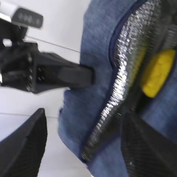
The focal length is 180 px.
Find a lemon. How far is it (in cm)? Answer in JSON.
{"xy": [157, 71], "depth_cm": 20.5}
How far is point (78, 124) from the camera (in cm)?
20.5
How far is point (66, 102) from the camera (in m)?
0.220
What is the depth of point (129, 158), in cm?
10.0
